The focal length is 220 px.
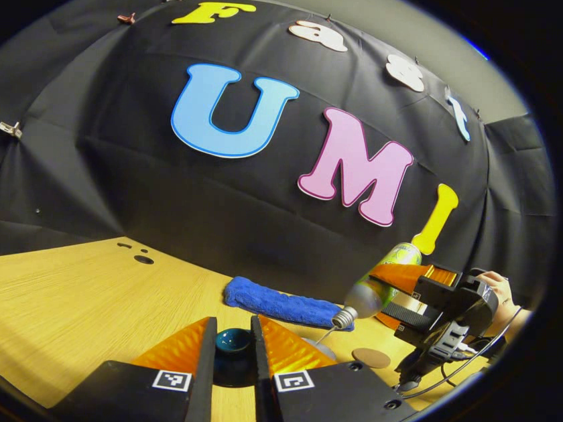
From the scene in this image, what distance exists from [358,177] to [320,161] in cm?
12.8

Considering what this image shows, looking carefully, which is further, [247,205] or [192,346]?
[247,205]

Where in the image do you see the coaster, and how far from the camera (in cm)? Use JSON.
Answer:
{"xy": [370, 358], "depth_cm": 30.4}

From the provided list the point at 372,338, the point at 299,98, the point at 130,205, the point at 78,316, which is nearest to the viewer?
the point at 78,316

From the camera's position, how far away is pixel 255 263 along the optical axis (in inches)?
23.65

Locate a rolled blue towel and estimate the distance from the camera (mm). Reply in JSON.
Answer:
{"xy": [281, 302], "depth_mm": 462}

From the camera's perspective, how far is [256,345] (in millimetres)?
94

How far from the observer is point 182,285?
0.41 m

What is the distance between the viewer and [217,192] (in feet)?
1.80

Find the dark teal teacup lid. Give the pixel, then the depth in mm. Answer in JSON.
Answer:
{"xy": [233, 345], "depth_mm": 105}

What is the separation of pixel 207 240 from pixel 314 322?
0.38 metres

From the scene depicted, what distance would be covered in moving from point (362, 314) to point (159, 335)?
0.27 meters

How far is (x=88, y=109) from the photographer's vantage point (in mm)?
359

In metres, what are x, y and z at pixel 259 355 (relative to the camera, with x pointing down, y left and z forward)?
(0.081, 0.006, 0.084)

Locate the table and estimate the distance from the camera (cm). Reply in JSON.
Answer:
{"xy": [61, 303], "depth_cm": 12.8}

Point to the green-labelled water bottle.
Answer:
(372, 289)

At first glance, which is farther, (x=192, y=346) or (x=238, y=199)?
(x=238, y=199)

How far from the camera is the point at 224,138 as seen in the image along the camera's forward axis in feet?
1.72

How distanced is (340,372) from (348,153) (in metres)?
0.63

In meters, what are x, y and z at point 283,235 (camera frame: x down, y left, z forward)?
(0.077, -0.008, 0.598)

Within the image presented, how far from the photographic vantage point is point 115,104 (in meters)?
0.41

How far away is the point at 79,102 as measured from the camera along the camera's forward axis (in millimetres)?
324
